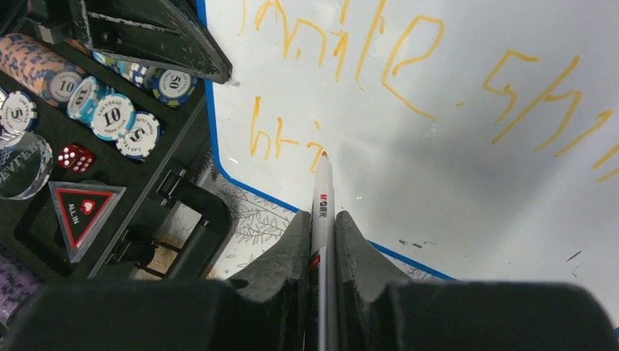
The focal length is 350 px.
Give the 3D distance separating the surface at x=55, y=270 and the surface at x=380, y=1. In cm, please.

30.4 centimetres

Give the 3D distance separating the surface at x=429, y=178 and the surface at x=20, y=25. In cm, please.

38.2 centimetres

Give the 3D distance separating the surface at x=561, y=340 and the surface at x=219, y=188. In cm, please.

30.8 centimetres

Work out how far the surface at x=561, y=340 is from the camera's viewpoint. In cm, please.

3.0 centimetres

When you look at this picture and think about how far things are from the camera, which would you say is nearer, the surface at x=380, y=1 or the surface at x=100, y=23?

The surface at x=380, y=1

